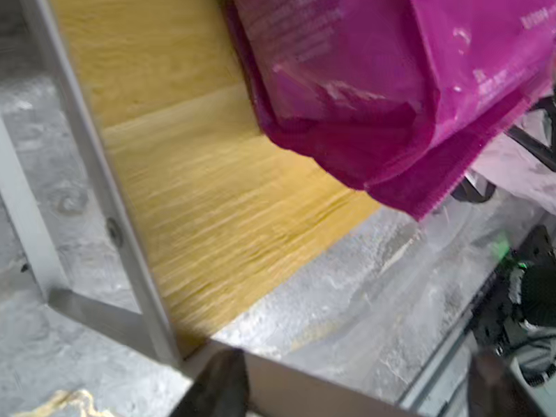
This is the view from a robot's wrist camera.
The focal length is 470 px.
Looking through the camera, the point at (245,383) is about 100 mm away.
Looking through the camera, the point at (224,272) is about 149 mm away.
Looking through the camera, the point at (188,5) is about 140 mm away.
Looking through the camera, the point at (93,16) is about 126 mm away.
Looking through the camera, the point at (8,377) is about 265 mm away.
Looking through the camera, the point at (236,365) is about 97 mm away.
